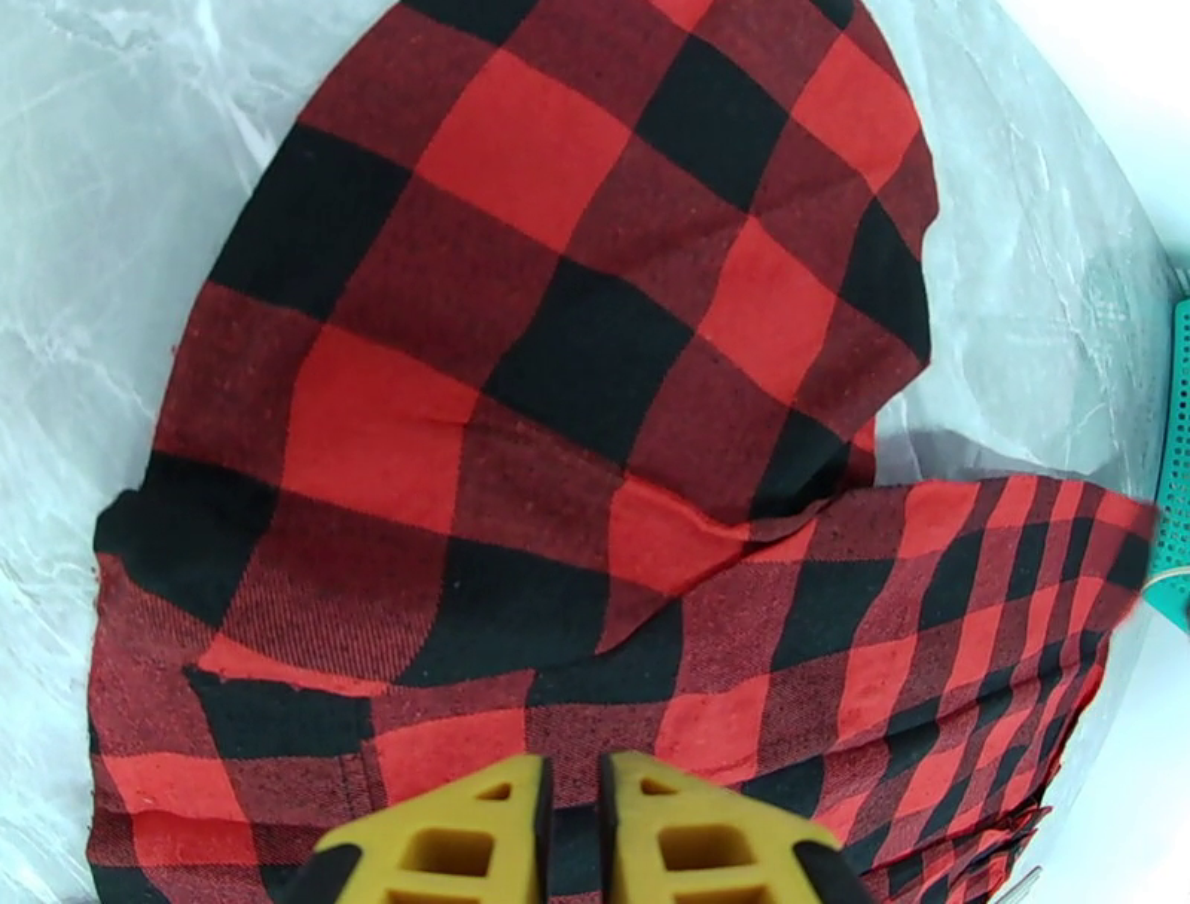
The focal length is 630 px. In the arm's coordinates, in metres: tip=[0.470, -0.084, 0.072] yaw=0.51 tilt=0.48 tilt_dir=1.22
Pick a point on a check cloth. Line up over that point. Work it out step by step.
Check cloth: at (595, 370)
Spot straight below the gripper: (504, 645)
Offset right in the picture ≈ 0.025 m
Offset up in the picture ≈ 0.059 m
Picture right, in the arm's axes = (cos(yaw), sin(yaw)) = (cos(0.51), sin(0.51)) = (0.873, 0.488)
Picture up, in the arm's axes = (-sin(yaw), cos(yaw)) = (-0.488, 0.873)
Move = offset right × picture right + offset up × picture up = 0.025 × (0.873, 0.488) + 0.059 × (-0.488, 0.873) = (-0.007, 0.064) m
Goal = tip + move = (0.470, -0.084) + (-0.007, 0.064) = (0.463, -0.020) m
Distance to move = √((-0.007)² + 0.064²) = 0.064 m
Lined up to begin with (within 0.02 m)? 0.064 ≥ 0.02, so no
